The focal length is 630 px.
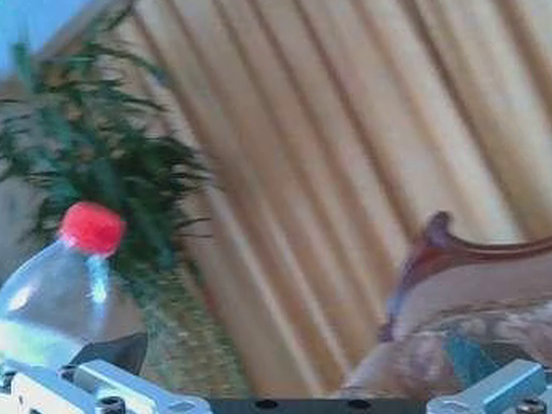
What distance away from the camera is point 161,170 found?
2.162m

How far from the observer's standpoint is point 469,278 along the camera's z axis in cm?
178.6

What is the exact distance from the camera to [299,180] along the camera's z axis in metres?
2.641

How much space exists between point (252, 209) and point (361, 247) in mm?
518

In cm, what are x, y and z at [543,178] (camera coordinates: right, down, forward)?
(92.9, -9.9, 218.8)

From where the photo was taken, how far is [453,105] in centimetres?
225.5

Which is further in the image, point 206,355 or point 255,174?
point 255,174

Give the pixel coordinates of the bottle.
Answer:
[26,331]

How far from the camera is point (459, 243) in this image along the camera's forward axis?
183.8cm

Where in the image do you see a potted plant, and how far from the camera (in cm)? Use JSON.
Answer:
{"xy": [90, 154], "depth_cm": 215.8}

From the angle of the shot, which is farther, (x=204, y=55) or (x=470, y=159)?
(x=204, y=55)

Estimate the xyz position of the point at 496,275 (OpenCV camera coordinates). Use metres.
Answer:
(0.611, 0.188, 1.746)

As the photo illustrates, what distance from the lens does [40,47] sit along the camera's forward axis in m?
2.842

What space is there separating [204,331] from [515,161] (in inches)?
49.77

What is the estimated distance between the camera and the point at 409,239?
2454mm

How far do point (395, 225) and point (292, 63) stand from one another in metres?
0.769

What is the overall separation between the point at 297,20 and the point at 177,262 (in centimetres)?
106.3

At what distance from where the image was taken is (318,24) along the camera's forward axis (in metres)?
2.454
